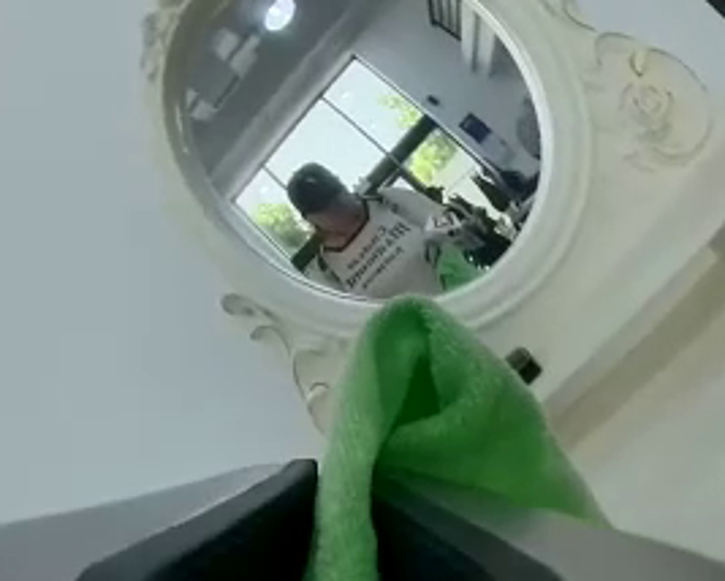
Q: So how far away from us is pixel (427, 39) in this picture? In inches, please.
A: 19.9 in
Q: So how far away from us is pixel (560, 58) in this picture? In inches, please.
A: 16.6 in
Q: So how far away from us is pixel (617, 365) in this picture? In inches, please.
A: 17.7 in
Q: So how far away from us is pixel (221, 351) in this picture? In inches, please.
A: 23.8 in
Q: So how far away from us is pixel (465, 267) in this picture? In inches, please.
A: 20.6 in
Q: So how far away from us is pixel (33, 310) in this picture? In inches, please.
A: 26.8 in
